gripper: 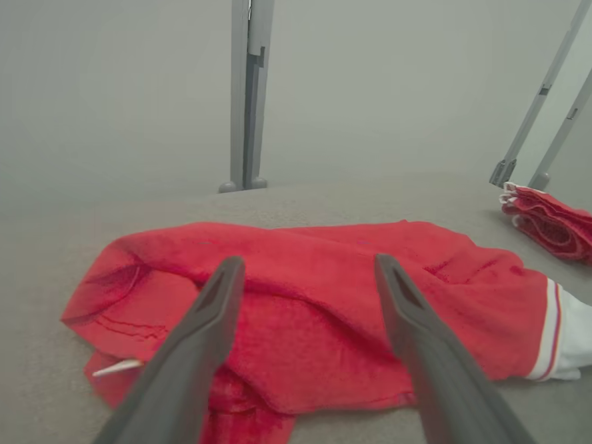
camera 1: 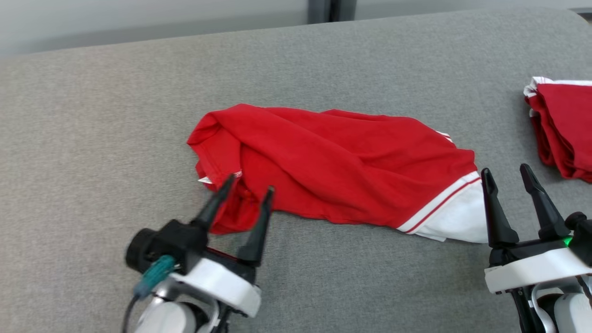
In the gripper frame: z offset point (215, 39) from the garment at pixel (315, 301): 0.395 metres
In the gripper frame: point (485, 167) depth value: 1.159 metres
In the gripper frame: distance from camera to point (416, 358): 0.070 metres
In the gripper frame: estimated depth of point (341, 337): 0.184 metres
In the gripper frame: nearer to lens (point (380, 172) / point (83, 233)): Point (83, 233)
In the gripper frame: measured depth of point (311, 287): 0.188 metres
